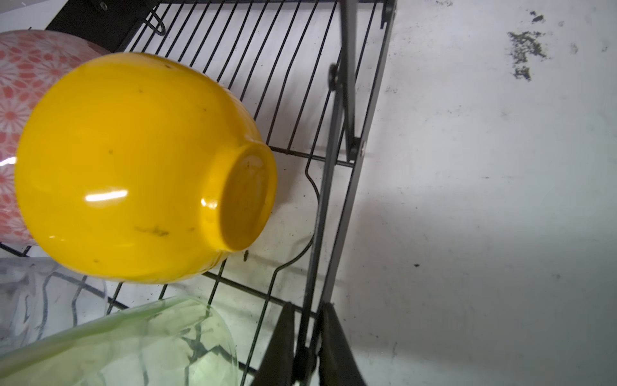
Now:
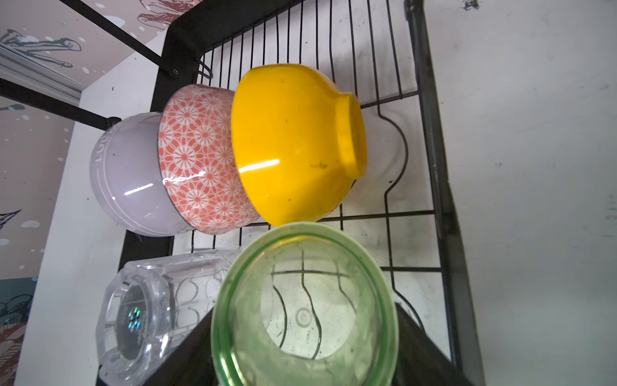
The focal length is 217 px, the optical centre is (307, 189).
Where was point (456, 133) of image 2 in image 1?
[505, 222]
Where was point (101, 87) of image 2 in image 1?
out of view
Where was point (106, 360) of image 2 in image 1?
out of view
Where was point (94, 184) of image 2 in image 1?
out of view
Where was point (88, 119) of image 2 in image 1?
out of view
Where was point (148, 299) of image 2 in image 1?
out of view
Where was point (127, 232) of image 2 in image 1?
out of view
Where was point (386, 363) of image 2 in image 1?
moved
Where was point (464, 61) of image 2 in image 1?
[514, 135]
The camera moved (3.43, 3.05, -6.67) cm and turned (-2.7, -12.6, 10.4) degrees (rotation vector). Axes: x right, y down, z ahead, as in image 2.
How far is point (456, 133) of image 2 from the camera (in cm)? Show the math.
Same point in image 1: (505, 222)
Lens distortion: small
Corrected for the turn = (505, 222) rotated by (2.7, 12.6, -10.4) degrees = (619, 168)
Parallax in x = 619 − 456 = 163 px
Pixels from centre = 619 − 307 = 312 px
Depth = (focal length × move right − pixels from centre × move ahead) / parallax = (217 × 3.43 − 312 × (-6.67)) / 163 = (744.31 − (-2081.04)) / 163 = 2825.35 / 163 = 17.3 cm
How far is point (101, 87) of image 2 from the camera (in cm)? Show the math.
Same point in image 1: out of view, so can't triangulate
Estimated depth ≈ 52.6 cm
